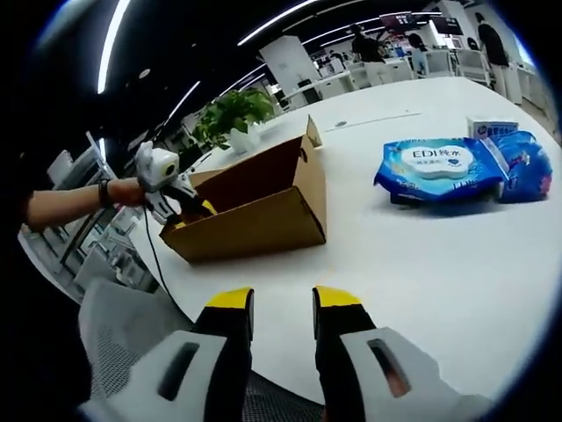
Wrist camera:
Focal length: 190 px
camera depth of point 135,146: 169.0 inches
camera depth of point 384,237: 7.2 inches
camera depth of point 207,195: 16.0 inches
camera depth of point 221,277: 10.4 inches
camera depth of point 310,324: 6.0 inches
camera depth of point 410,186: 6.6 inches
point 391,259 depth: 6.3 inches
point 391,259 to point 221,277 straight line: 9.3 inches
